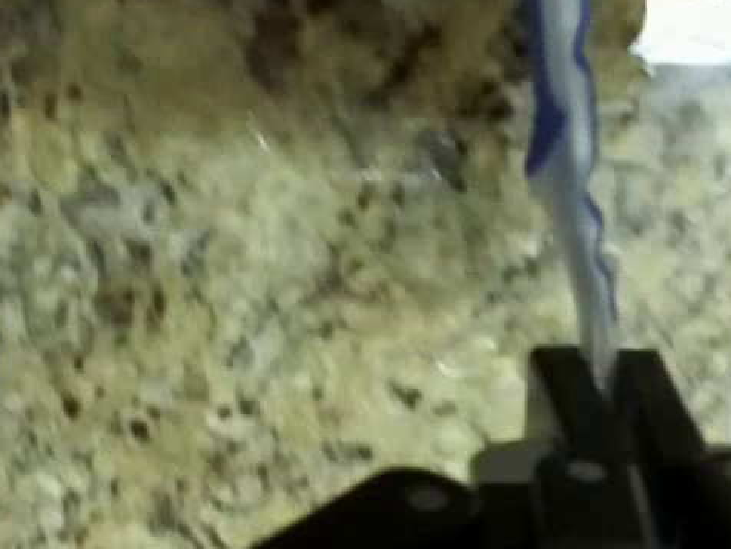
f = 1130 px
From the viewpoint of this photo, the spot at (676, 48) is 20.8cm away.
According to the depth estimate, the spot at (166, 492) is 25.9cm from the camera.
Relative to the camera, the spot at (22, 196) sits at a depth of 22.2cm.
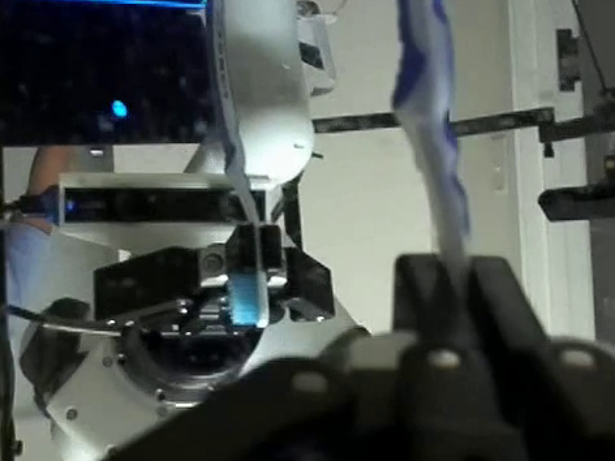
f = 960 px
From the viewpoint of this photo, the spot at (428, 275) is 15.8cm away.
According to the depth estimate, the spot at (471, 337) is 13.8cm from the camera.
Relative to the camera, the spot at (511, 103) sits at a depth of 219.1cm.
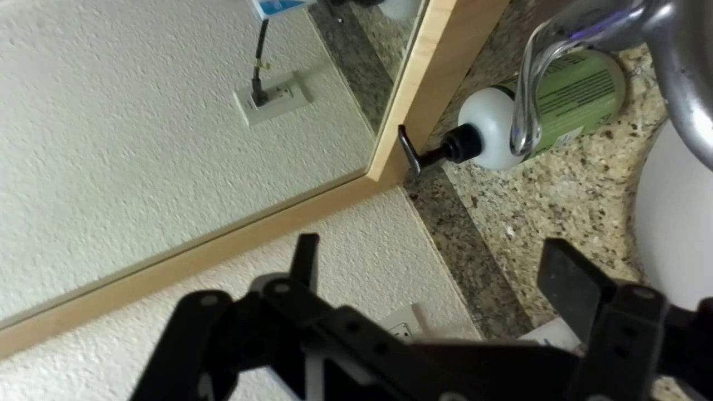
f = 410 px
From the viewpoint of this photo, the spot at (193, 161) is 66.4cm away.
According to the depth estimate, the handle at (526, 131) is 22.4cm from the camera.
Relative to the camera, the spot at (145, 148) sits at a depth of 65.8cm.
